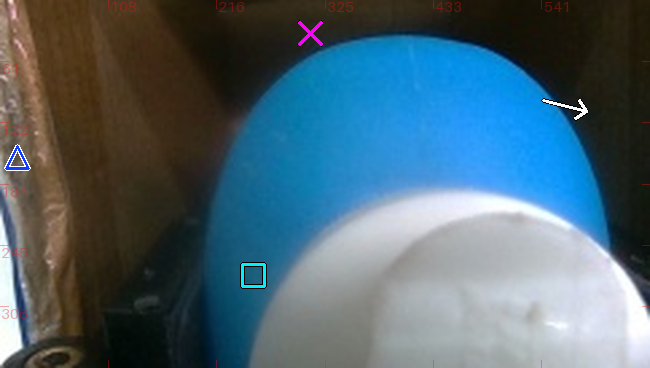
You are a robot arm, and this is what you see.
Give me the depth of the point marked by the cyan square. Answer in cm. 7.1 centimeters
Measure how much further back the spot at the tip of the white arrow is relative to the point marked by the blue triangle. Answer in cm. 2.9 centimeters
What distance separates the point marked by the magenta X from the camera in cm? 22.2 centimeters
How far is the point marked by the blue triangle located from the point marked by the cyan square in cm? 3.1 centimeters
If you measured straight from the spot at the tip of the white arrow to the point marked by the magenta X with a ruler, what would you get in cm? 14.1 centimeters
